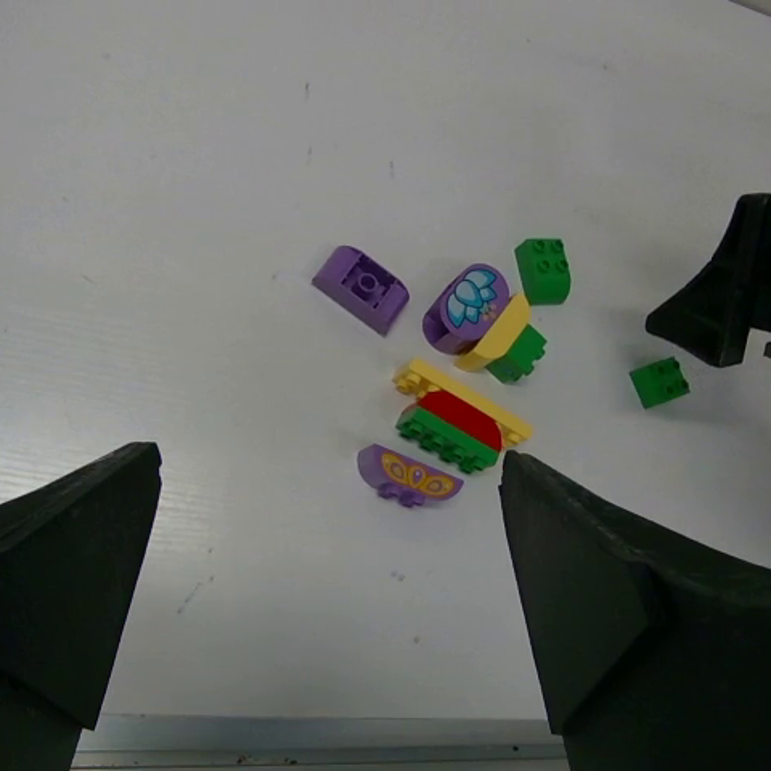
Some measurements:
Question: Along whichever side is longest, how long is the small green brick seen at 542,264? Roughly is fine. Answer in a sentence.
Answer: The overall length of the small green brick seen at 542,264 works out to 5 centimetres.

Question: Which is more close to camera, the small green brick seen at 542,264 or the green base brick seen at 421,426? Answer in a sentence.
Answer: Between the small green brick seen at 542,264 and the green base brick seen at 421,426, the one that comes first in depth is the green base brick.

Question: How wide is the small green brick seen at 542,264 where the fingers would close on it? Roughly is fine. Answer in a sentence.
Answer: The width of the small green brick seen at 542,264 is 4 centimetres.

